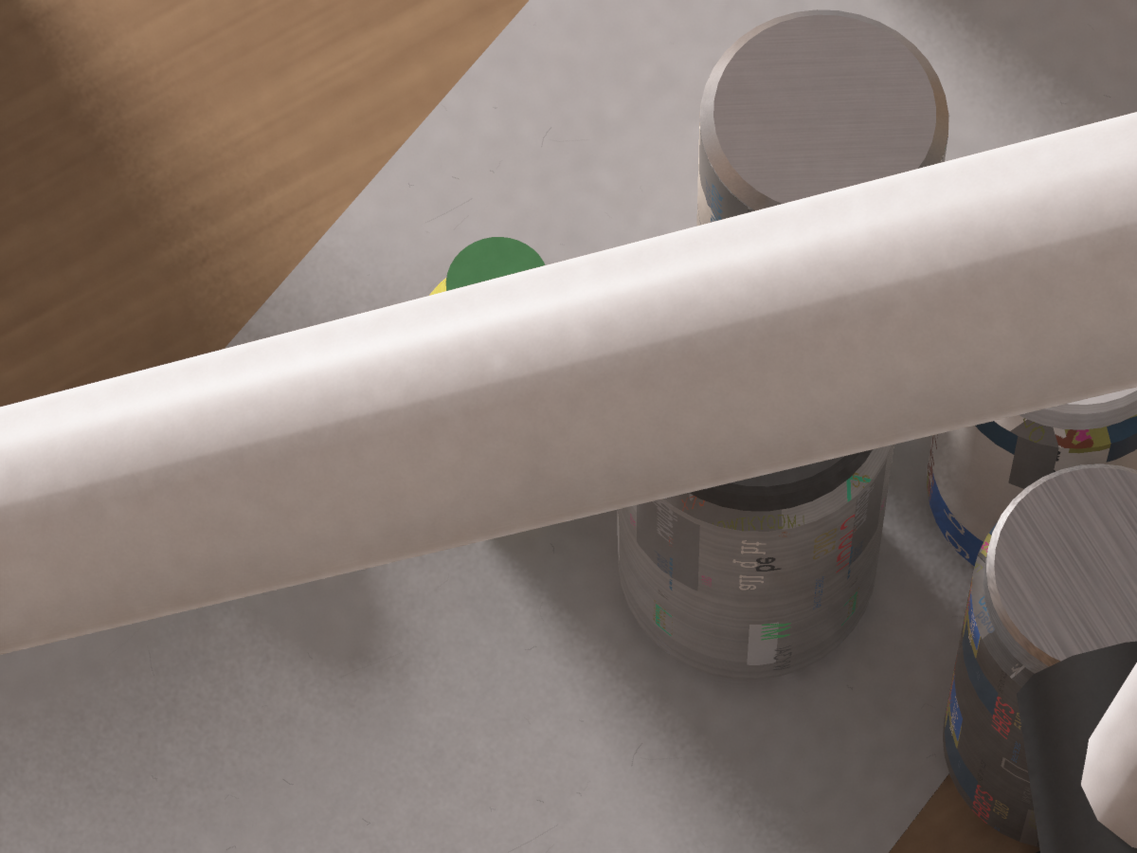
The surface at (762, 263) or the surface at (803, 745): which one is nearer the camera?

The surface at (762, 263) is closer.

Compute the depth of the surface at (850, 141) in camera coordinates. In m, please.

Approximately 1.21 metres.

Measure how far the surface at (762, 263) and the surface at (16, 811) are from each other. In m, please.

Around 0.55 metres, point to point.

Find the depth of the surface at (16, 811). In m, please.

Approximately 1.25 metres.

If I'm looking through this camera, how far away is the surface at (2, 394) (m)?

That's 1.30 metres.

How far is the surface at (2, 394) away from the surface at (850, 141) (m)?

0.29 metres

